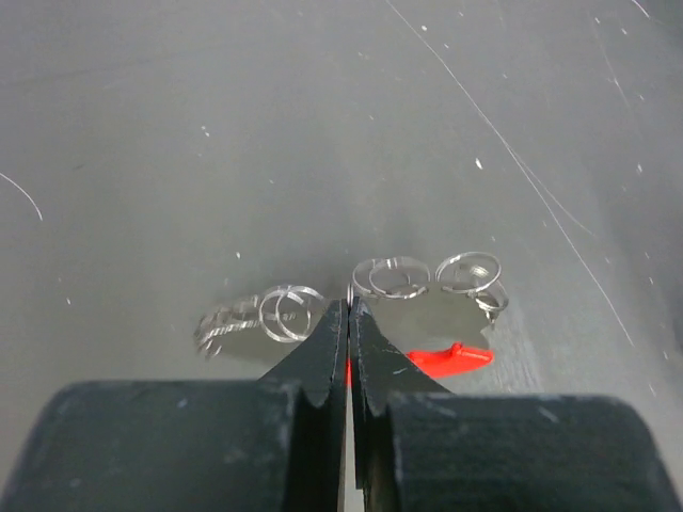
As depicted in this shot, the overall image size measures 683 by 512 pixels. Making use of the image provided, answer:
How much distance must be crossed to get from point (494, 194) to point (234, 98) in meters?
0.186

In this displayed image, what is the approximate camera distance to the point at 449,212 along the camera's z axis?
0.272m

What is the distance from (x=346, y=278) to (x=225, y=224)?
0.084 metres

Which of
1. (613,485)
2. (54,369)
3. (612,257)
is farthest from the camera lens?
(612,257)

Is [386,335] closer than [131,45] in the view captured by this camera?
Yes

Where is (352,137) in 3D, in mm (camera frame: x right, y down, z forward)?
(4, -80, 278)

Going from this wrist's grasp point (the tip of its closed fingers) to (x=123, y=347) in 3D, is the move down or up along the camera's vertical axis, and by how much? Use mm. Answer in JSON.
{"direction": "down", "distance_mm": 35}

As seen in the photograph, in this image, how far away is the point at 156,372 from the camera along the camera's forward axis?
246 mm

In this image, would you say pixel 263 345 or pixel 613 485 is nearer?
pixel 613 485

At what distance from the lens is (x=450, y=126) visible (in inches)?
11.15

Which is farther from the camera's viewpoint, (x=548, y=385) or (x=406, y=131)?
(x=406, y=131)

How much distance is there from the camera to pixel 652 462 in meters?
0.031

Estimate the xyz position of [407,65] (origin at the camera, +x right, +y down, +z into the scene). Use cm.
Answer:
(4.2, -13.4, 29.0)

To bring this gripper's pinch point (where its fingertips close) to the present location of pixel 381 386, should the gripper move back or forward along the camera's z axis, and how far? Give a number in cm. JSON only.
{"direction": "back", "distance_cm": 7.4}

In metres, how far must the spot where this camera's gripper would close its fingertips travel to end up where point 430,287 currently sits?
0.124

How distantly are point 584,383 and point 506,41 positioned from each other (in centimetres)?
24.0

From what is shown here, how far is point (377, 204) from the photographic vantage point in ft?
0.888

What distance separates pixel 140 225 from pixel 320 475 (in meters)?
0.244

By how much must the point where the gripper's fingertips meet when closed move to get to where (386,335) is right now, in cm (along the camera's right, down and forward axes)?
(2.4, 2.9, 10.7)

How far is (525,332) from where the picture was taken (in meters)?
0.261

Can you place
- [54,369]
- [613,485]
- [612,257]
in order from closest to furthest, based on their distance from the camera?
[613,485] → [54,369] → [612,257]

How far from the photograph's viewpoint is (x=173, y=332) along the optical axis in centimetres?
25.0

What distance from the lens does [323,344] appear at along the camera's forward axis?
101 millimetres

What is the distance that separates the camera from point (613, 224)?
27.6cm

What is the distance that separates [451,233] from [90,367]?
23.6 cm

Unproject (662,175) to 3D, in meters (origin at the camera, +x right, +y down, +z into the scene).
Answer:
(0.217, -0.056, 0.284)

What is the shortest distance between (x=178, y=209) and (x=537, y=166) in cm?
23.8
